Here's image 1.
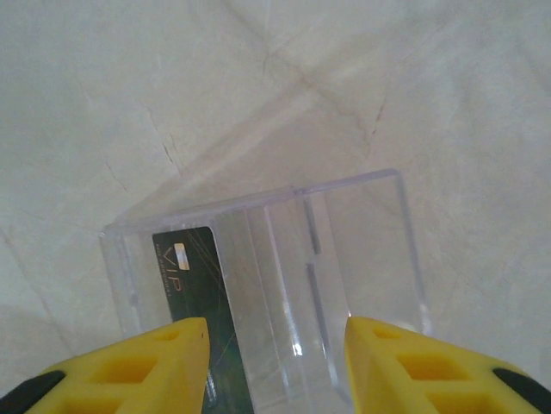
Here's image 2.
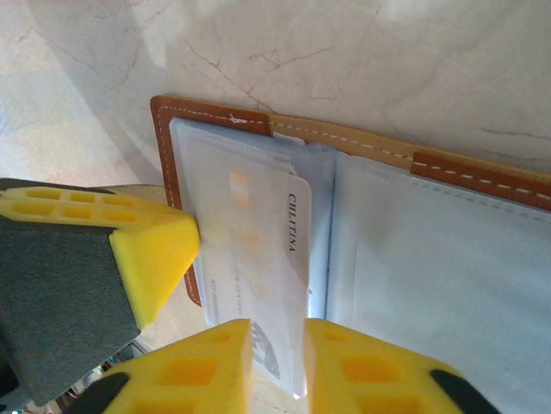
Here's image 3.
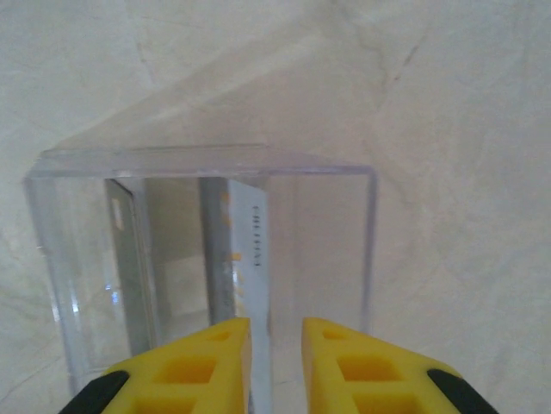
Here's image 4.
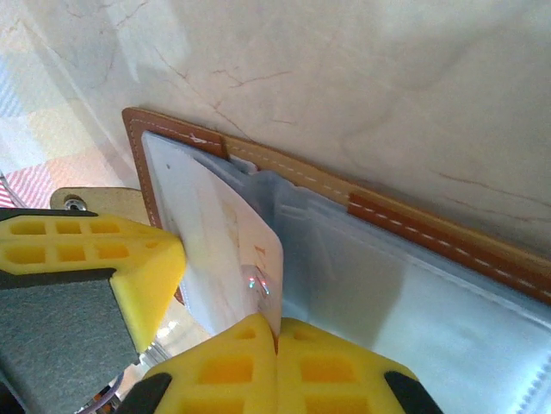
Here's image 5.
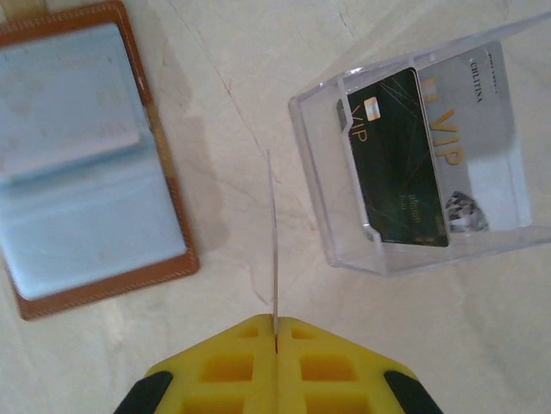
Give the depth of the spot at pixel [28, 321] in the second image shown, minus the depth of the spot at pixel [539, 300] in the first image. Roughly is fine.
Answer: -117 millimetres
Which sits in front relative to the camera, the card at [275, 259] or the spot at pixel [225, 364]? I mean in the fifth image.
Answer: The spot at pixel [225, 364]
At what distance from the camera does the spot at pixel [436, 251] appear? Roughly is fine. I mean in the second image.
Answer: 76 millimetres
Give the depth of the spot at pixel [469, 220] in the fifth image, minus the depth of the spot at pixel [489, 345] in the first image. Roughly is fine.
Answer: -28 millimetres
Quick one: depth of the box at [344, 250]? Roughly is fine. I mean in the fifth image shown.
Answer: 213 millimetres
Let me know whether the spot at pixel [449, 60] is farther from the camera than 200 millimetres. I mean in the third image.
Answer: No
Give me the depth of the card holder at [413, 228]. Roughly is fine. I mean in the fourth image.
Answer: 64 millimetres
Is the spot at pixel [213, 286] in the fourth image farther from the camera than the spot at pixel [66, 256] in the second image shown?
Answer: Yes
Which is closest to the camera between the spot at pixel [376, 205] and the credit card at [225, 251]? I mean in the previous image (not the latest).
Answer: The spot at pixel [376, 205]
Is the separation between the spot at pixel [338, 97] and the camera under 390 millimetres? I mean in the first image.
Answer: Yes
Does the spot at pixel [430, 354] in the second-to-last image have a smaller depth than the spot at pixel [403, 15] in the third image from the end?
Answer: Yes
